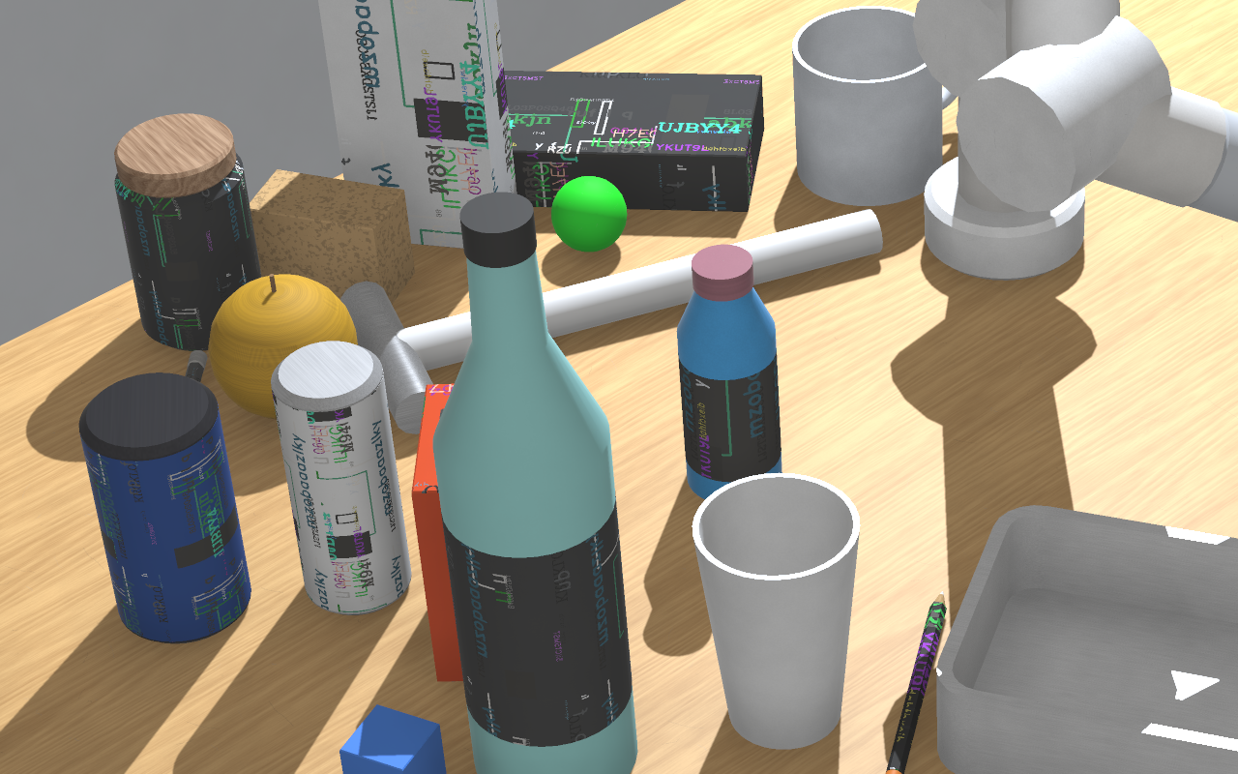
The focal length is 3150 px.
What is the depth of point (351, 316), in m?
1.713
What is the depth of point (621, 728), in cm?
142.2
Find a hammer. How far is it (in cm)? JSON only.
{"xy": [586, 303], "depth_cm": 170.6}
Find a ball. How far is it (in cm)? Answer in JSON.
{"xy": [589, 214], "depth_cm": 175.4}
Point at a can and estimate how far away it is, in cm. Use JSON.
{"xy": [341, 477], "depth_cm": 148.9}
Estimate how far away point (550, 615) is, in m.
1.359
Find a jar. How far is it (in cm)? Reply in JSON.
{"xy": [184, 224], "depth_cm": 167.5}
